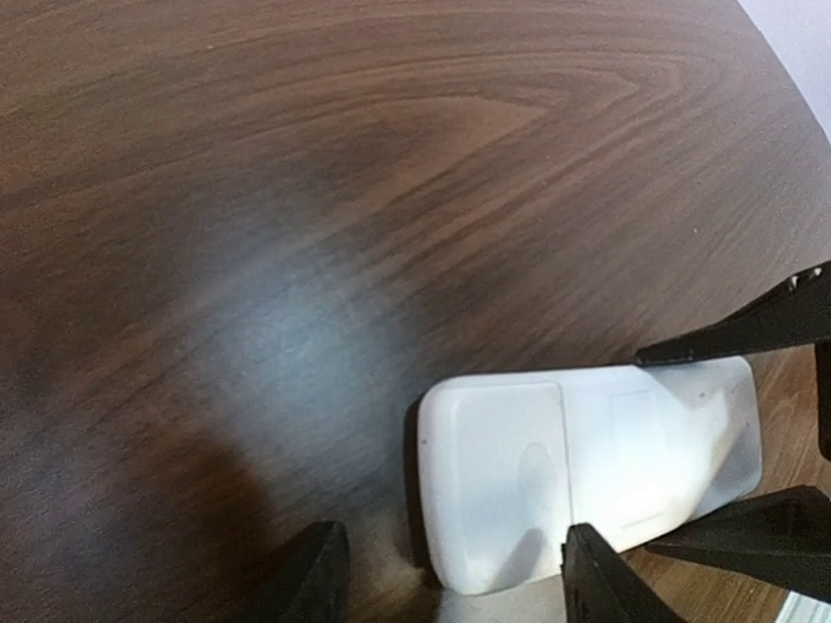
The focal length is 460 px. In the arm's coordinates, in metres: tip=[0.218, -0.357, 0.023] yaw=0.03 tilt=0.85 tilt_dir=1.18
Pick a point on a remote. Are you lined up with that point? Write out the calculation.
Remote: pixel (551, 458)
Going straight down, the gripper lands at: (451, 544)
Offset right in the picture: about 0.025 m
Offset up in the picture: about 0.020 m
Picture right, in the arm's axes = (cos(yaw), sin(yaw)) = (cos(0.03), sin(0.03)) = (1.000, 0.030)
Picture up, in the arm's axes = (-sin(yaw), cos(yaw)) = (-0.030, 1.000)
Move = offset right * picture right + offset up * picture up = 0.025 * (1.000, 0.030) + 0.020 * (-0.030, 1.000) = (0.024, 0.021) m
Target = tip + move = (0.218, -0.357) + (0.024, 0.021) = (0.242, -0.336) m
Length of the move = sqrt(0.024^2 + 0.021^2) = 0.032 m
Lined up (within 0.02 m)? 0.032 >= 0.02, so no
